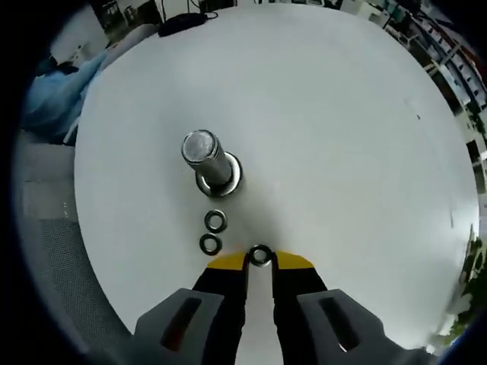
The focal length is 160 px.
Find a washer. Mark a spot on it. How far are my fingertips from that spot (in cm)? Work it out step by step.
Where the fingertips would meet: pixel (268, 248), depth ≈ 12.8 cm
Washer: pixel (215, 212), depth ≈ 12.5 cm
Forward = object depth - fingertip depth = 12.5 - 12.8 = -0.3 cm
Right of the fingertips ≈ -4.3 cm
Down from the fingertips ≈ -3.1 cm
Straight-line distance = sqrt(forward^2 + right^2 + down^2) = sqrt((-0.3)^2 + (-4.3)^2 + (-3.1)^2) = 5.3 cm
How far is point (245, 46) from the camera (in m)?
0.17
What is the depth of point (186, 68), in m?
0.16
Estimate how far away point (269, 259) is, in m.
0.12
